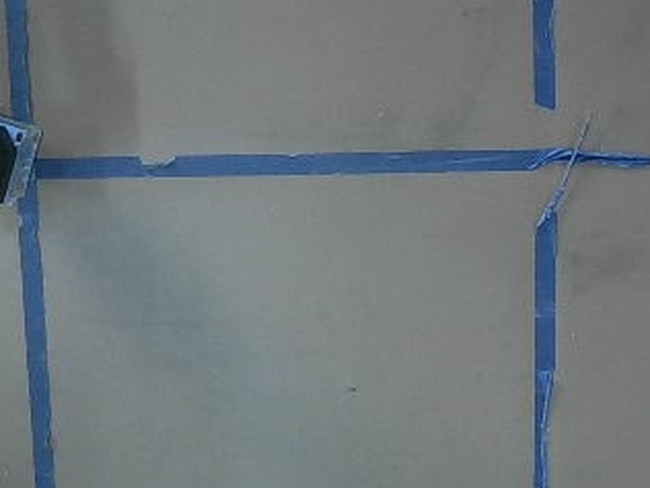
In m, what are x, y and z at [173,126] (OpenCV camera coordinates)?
(-0.069, -0.054, 0.453)

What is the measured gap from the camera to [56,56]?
1.496ft

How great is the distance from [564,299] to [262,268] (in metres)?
0.143

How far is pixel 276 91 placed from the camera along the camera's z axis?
0.445 m

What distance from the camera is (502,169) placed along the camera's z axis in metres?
0.436

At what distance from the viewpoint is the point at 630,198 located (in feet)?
1.413

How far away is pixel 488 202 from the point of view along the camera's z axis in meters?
0.439

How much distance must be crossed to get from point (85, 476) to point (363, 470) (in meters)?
0.135

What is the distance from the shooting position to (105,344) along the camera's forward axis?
0.472m

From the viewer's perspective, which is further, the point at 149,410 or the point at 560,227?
the point at 149,410

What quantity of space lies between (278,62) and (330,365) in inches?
5.66

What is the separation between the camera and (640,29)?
420 mm

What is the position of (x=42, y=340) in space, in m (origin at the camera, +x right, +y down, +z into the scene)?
(-0.134, 0.046, 0.476)

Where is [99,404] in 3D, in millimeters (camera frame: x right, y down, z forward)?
(-107, 77, 476)

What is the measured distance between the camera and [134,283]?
1.529ft

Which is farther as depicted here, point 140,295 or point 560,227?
point 140,295

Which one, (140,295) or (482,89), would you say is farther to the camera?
(140,295)

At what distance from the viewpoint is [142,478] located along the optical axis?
0.479 meters

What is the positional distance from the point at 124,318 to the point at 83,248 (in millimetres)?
38

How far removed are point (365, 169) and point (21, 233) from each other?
0.165 metres

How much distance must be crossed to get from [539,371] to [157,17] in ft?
0.793
